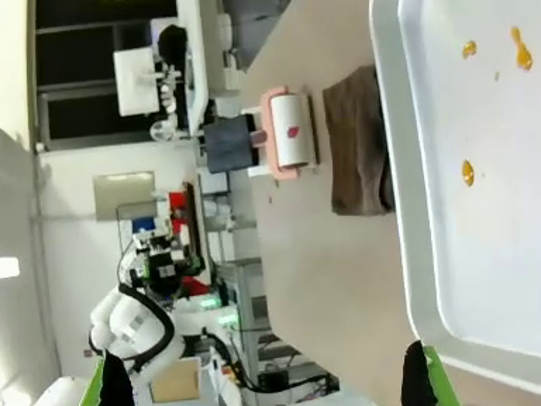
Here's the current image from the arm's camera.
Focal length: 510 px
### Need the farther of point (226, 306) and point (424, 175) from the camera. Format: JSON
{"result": "point (226, 306)"}

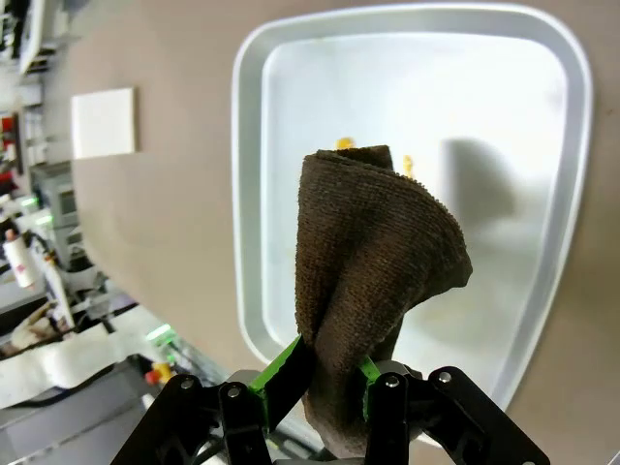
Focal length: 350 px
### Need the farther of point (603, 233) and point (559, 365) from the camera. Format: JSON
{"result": "point (559, 365)"}

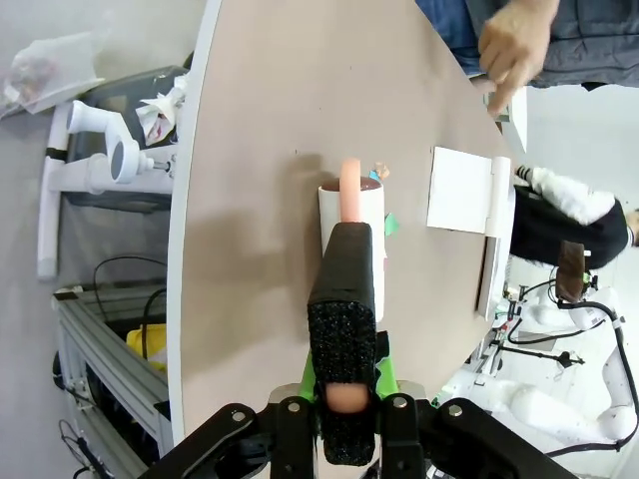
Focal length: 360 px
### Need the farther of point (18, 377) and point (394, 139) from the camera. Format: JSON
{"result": "point (18, 377)"}

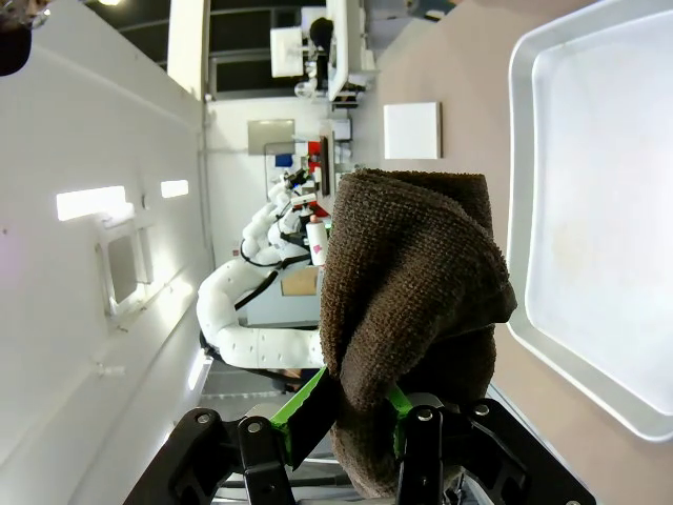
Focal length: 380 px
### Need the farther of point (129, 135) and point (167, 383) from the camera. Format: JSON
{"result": "point (167, 383)"}

